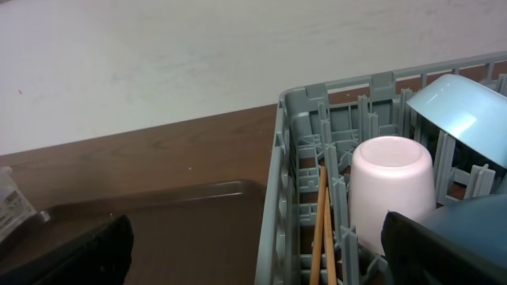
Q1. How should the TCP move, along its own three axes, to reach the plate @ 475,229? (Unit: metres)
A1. The TCP reaches the plate @ 475,229 after a tool-frame translation of 0.120 metres to the right, 0.028 metres down and 0.033 metres forward.

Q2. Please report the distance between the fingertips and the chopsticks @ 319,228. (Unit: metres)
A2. approx 0.187 metres

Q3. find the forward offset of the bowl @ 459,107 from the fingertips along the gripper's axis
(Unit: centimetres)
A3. 15.0 centimetres along the approach axis.

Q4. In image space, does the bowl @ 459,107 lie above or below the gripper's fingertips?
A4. In the picture, the bowl @ 459,107 is above the gripper's fingertips.

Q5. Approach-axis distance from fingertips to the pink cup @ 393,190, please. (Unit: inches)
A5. Close to 3.4 inches.

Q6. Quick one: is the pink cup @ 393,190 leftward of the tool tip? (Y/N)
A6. N.

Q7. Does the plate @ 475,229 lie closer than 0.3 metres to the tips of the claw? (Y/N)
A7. Y.

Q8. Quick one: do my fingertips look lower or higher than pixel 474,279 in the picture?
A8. In the picture, the fingertips appear higher than pixel 474,279.

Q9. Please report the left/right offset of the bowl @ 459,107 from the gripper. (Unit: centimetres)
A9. Approximately 18.6 centimetres to the right.

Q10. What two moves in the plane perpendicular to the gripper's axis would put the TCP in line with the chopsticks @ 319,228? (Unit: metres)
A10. Move the gripper 0.069 metres to the right and 0.117 metres down.

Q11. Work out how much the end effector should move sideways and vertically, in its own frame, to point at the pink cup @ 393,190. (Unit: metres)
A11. To center the pink cup @ 393,190 on the tool axis, the gripper moves 0.105 metres to the right and 0.041 metres down.

